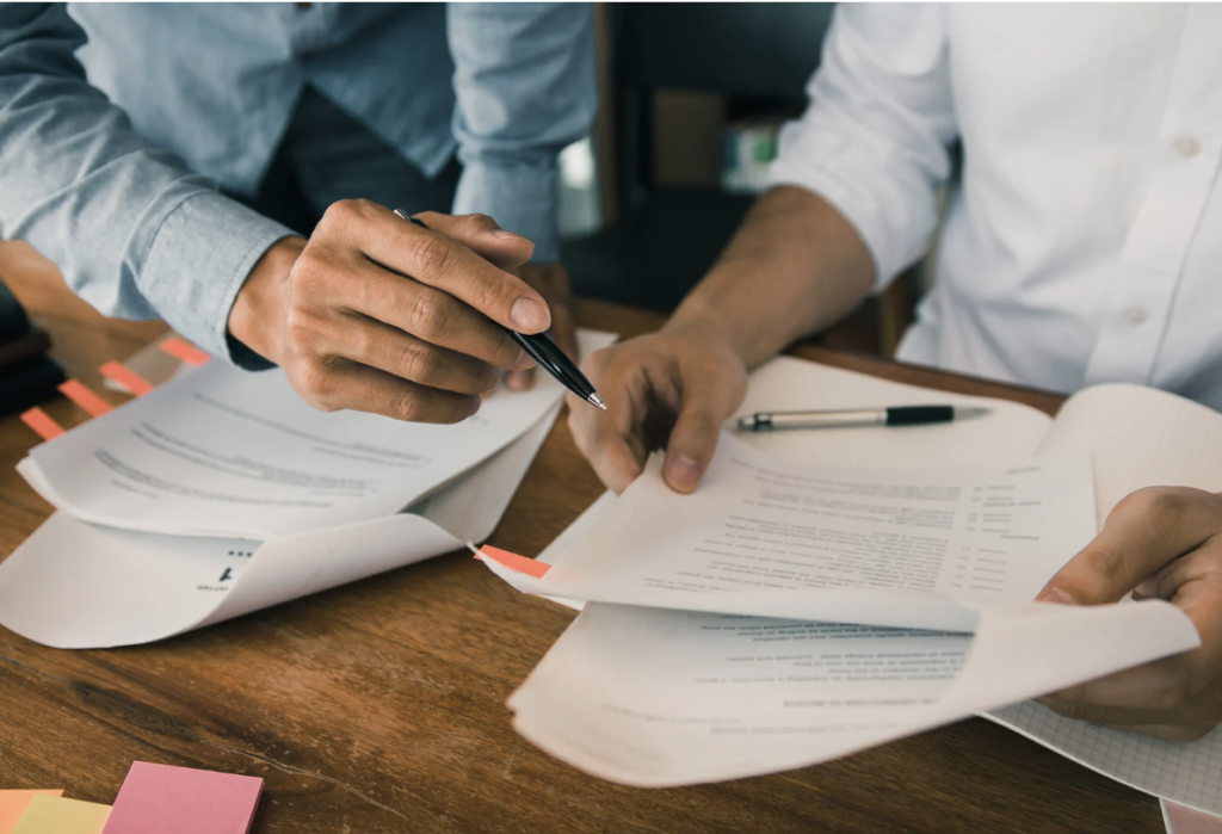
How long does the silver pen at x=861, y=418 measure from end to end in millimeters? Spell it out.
One hundred thirty-four millimetres.
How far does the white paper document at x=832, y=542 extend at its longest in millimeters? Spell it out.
Two hundred sixty-four millimetres.
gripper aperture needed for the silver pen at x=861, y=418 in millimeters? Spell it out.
Nine millimetres.
